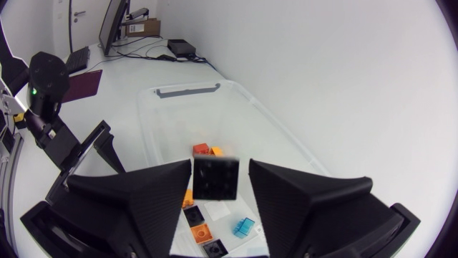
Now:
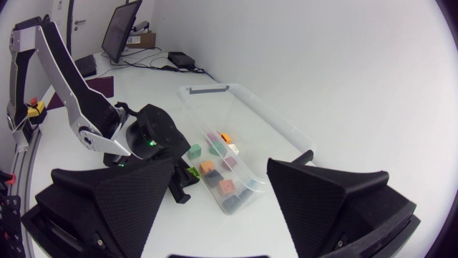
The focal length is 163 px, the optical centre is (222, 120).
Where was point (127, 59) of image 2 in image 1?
[121, 50]
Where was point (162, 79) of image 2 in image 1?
[155, 71]
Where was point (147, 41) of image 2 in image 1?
[151, 29]
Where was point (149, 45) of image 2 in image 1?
[152, 33]
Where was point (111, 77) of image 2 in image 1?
[100, 71]
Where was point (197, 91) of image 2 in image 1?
[169, 93]
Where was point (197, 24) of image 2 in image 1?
[199, 8]
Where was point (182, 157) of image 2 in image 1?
hidden
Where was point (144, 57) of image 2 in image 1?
[141, 46]
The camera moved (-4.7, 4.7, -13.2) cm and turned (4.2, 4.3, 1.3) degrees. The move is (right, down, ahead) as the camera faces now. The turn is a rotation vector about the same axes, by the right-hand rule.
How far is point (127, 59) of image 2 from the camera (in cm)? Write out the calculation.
In image 1: (121, 50)
Lens distortion: too large to triangulate
Depth: about 96.7 cm
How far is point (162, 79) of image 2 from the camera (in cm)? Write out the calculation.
In image 1: (155, 71)
Lens distortion: too large to triangulate
Depth: about 79.4 cm
